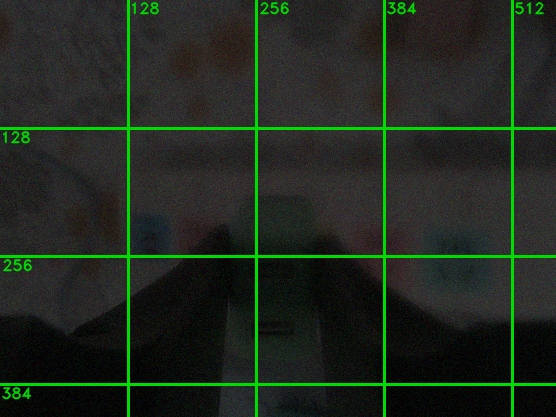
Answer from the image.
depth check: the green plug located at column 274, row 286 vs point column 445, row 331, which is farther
the green plug located at column 274, row 286

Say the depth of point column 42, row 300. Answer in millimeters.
460mm

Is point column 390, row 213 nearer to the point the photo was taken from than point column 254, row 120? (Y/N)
Y

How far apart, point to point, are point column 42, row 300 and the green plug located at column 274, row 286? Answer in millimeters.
394mm

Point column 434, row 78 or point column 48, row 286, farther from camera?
point column 48, row 286

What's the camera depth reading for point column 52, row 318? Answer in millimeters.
457mm

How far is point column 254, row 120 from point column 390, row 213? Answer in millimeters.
122mm

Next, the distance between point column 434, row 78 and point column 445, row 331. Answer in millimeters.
241mm

